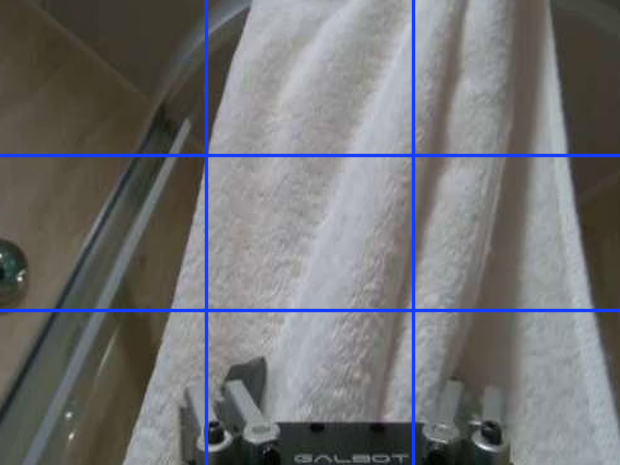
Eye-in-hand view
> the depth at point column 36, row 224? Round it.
84 cm
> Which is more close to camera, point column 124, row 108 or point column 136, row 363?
Point column 136, row 363
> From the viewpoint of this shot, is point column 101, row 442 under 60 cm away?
No
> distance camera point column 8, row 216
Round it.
81 cm
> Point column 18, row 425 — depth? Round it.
35 cm
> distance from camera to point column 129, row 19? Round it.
96 cm
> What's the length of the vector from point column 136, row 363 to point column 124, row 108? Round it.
49 cm
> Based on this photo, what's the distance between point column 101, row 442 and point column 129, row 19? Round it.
69 cm
